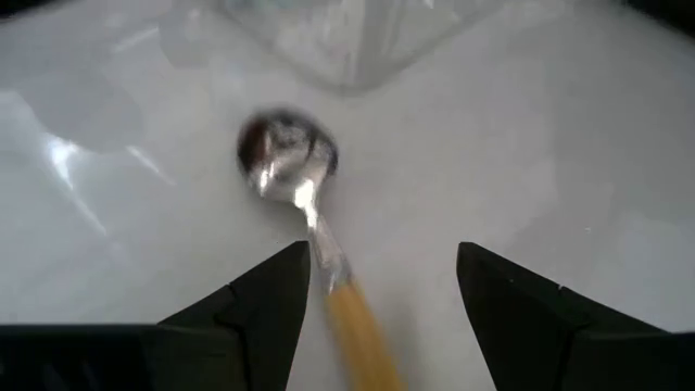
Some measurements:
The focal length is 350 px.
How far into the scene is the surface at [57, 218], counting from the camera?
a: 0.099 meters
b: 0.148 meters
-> b
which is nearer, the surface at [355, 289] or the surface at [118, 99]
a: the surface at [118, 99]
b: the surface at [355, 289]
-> b
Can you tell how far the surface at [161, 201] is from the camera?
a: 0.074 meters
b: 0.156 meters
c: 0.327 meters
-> b
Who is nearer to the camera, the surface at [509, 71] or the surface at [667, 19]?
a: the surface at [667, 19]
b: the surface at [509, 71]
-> b
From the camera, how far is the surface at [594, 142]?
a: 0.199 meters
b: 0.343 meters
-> a
